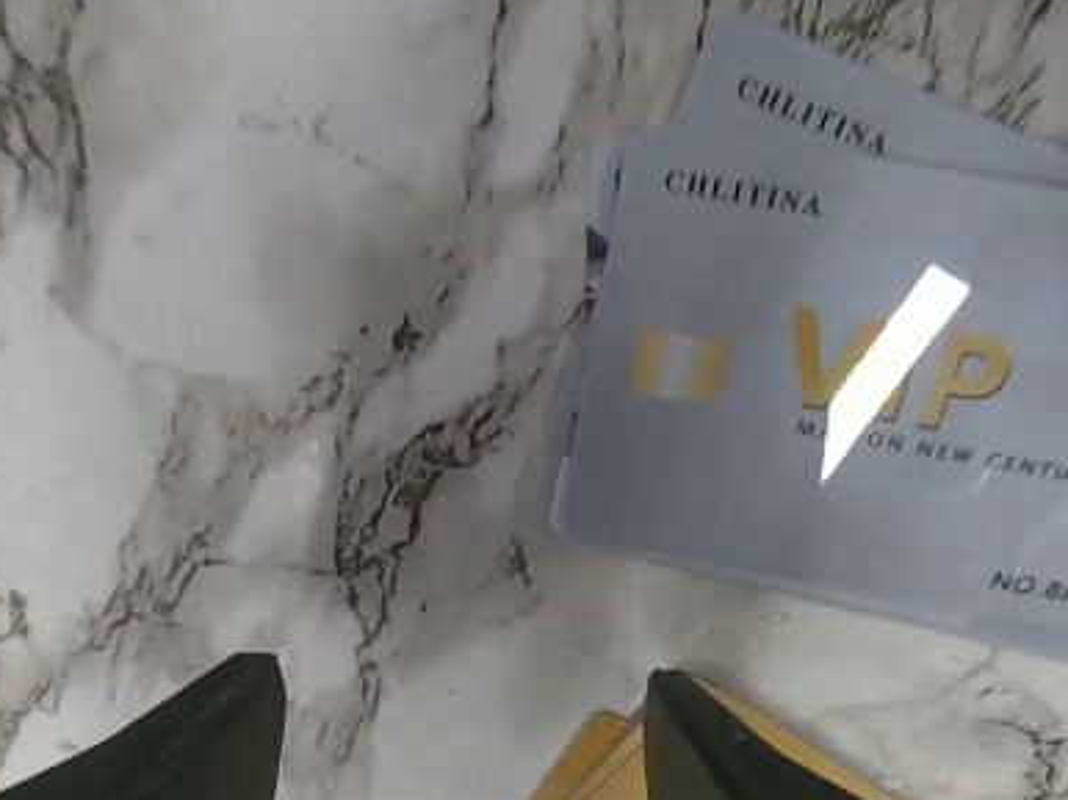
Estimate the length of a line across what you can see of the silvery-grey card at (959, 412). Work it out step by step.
True size: about 5.7 cm
Edge pixels: (920, 620), (1003, 182)
Size in the image = sqrt((1003 - 920)^2 + (620 - 182)^2) = 446 px
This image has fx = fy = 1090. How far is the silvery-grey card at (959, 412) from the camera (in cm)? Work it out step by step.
Distance = focal length * true size / size in the image = 1090 * 5.7 / 446 = 13.9 cm
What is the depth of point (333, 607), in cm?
16.3
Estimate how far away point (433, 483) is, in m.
0.151
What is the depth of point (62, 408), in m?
0.152
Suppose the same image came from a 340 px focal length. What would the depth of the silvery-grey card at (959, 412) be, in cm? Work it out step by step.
Distance = focal length * true size / size in the image = 340 * 5.7 / 446 = 4.3 cm
